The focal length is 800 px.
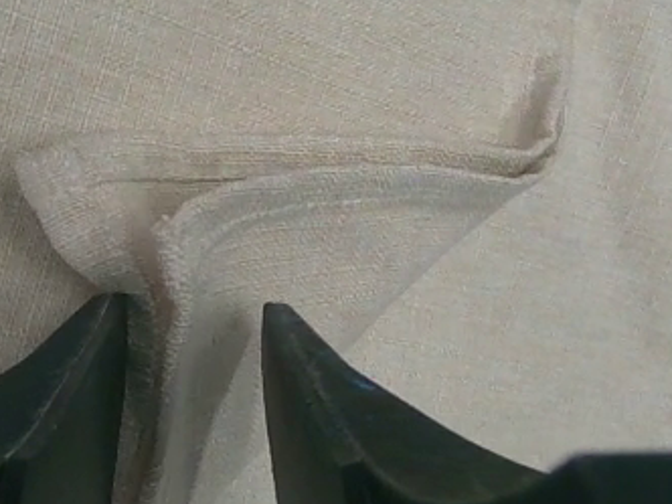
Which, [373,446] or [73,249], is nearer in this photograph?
[373,446]

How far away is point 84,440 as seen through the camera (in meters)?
0.094

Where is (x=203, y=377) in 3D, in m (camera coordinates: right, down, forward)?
(-0.028, 0.026, 0.166)

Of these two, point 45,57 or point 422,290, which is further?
point 422,290

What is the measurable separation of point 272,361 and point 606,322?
0.145 meters

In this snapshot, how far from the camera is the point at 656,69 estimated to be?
9.21 inches

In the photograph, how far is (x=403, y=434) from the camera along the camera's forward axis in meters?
0.087

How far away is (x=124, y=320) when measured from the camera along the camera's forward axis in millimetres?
138

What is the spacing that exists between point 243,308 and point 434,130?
0.068 meters

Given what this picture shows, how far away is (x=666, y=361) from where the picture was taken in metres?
0.255

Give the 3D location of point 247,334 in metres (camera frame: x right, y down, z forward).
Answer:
(-0.019, 0.018, 0.173)

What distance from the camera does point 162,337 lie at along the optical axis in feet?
0.515

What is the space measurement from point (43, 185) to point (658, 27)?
17.5 centimetres

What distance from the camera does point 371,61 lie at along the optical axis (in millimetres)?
189

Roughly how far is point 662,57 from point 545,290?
0.238ft

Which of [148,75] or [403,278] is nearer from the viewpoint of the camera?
[148,75]

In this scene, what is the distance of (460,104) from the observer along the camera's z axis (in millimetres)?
204

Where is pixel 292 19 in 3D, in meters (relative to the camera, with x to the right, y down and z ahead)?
(-0.010, -0.052, 0.176)

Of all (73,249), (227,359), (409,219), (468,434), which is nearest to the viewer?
(73,249)

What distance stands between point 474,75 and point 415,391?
3.17 inches

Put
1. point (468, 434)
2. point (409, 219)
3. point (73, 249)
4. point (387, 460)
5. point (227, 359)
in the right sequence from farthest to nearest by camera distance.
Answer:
point (468, 434) → point (409, 219) → point (227, 359) → point (73, 249) → point (387, 460)

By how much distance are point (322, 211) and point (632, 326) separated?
11.7 centimetres

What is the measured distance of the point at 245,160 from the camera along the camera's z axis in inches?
6.78
